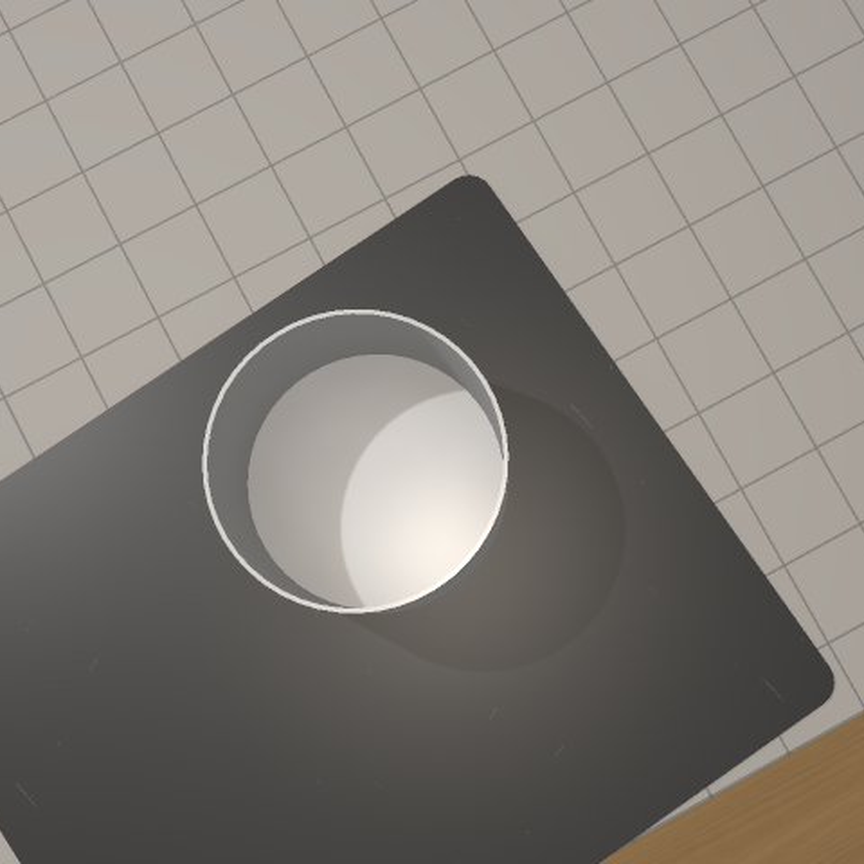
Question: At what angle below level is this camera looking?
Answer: 82 degrees.

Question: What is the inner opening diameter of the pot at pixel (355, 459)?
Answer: 15.1 cm.

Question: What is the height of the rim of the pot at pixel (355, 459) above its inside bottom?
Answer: 10.7 cm.

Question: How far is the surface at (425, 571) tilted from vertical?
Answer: 90 degrees.

